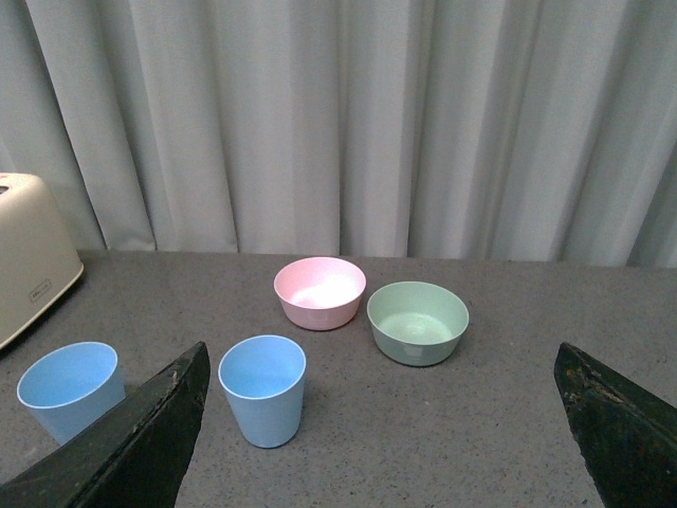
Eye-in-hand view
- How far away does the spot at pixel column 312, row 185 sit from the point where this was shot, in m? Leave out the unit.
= 0.627
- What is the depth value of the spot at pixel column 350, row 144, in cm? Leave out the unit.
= 62.8
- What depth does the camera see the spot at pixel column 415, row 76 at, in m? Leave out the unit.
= 0.556
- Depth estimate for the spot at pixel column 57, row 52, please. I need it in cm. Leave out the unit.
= 52.7
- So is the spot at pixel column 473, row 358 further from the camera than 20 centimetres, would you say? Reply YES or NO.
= YES.
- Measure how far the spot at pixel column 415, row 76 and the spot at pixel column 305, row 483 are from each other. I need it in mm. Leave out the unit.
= 494
